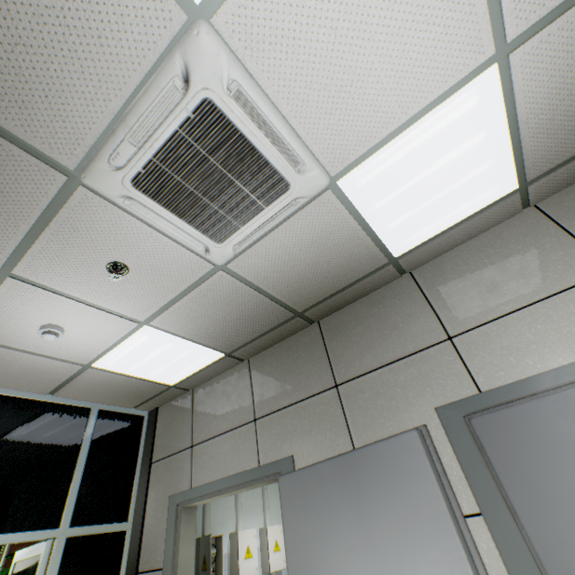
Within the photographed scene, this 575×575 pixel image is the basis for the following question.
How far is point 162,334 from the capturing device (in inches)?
111

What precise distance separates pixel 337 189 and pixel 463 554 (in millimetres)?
2044

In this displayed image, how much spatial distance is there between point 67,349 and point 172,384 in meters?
1.26

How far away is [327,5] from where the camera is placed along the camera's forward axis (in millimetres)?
1202

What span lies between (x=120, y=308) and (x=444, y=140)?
262 cm

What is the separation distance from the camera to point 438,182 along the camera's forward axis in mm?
1951

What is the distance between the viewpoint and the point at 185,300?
250 centimetres

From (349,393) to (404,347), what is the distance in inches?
24.0

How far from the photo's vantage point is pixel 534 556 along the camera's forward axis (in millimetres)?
1528

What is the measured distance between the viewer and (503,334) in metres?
2.01

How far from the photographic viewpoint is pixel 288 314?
2.89 m

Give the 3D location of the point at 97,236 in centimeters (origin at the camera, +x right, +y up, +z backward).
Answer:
(-120, 32, -189)

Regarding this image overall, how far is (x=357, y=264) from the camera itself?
8.08 feet

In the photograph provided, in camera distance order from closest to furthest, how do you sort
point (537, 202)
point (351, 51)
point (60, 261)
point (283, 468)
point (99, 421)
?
point (351, 51), point (60, 261), point (537, 202), point (283, 468), point (99, 421)

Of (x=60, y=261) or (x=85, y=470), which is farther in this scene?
(x=85, y=470)

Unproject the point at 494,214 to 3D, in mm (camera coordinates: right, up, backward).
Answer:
(1575, 553, -2256)

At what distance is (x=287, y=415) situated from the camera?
282 centimetres

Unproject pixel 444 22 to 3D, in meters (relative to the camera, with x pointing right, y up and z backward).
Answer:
(0.69, 1.17, -1.30)

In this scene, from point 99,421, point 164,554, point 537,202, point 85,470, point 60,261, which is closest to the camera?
point 60,261

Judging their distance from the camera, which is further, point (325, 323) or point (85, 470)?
point (85, 470)

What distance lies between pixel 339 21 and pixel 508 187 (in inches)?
63.6

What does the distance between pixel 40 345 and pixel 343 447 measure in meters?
2.77
